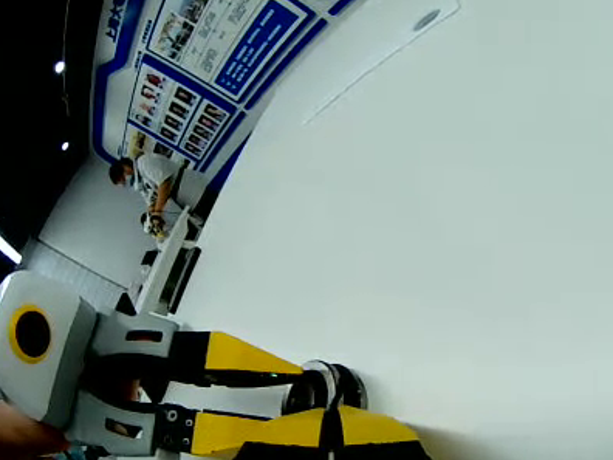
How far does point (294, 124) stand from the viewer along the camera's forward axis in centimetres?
53.6

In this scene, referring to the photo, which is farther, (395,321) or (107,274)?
(107,274)

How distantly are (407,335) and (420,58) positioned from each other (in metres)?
0.261

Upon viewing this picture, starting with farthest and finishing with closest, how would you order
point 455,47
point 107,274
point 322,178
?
point 107,274 > point 322,178 > point 455,47

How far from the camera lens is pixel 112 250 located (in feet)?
13.012

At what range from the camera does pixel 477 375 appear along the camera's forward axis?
0.310ft

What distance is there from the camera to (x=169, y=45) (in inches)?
90.94

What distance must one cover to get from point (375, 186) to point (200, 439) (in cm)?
18.3

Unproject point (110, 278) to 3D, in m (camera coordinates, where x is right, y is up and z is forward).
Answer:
(-2.699, -0.602, 3.897)

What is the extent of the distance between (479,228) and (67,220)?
198.68 inches

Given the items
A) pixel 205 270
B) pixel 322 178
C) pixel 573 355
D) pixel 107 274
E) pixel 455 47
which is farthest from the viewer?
pixel 107 274

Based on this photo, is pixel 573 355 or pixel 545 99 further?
pixel 545 99

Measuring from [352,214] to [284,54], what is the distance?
2.426 metres

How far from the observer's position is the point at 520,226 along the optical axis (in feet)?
0.358

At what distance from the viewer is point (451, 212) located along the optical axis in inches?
5.78

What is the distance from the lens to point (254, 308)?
28.5cm

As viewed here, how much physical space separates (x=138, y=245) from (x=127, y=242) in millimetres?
169

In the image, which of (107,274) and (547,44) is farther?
(107,274)

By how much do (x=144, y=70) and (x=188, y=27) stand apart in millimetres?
771

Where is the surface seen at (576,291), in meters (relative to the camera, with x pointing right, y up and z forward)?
(0.086, -0.018, 0.078)

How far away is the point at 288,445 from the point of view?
77 millimetres

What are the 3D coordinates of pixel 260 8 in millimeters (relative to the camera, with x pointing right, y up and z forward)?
(-347, 1559, 1913)

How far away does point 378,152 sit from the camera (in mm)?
239
